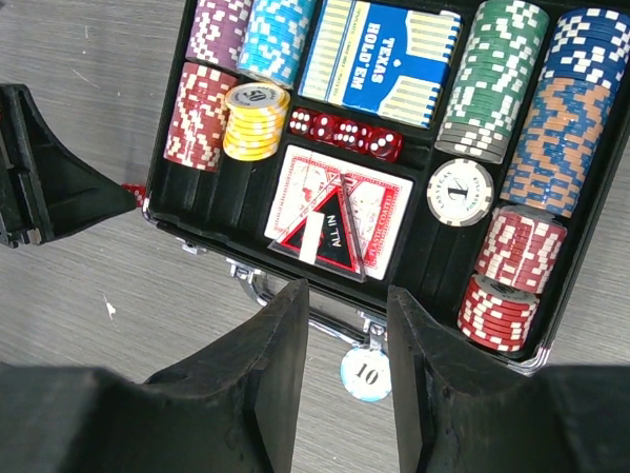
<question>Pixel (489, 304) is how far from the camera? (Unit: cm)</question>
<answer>24.1</answer>
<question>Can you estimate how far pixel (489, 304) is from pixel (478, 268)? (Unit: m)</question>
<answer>0.022</answer>
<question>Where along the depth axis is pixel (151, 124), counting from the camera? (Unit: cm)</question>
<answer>39.4</answer>
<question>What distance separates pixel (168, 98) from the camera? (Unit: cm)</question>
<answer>34.1</answer>
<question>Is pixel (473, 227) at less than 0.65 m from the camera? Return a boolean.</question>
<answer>True</answer>
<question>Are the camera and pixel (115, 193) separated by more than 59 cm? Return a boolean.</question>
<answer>False</answer>
